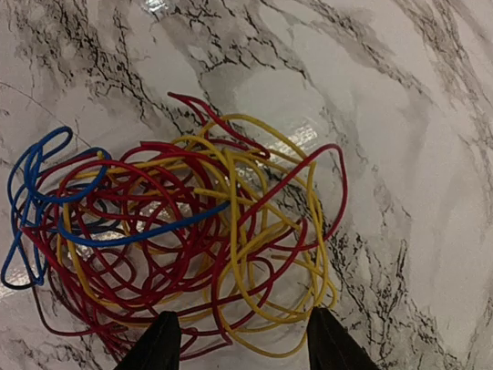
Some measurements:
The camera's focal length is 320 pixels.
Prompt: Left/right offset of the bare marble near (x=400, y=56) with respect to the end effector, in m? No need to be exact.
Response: Something like 0.10m to the right.

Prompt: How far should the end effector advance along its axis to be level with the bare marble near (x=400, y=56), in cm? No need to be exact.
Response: Something like 12cm.

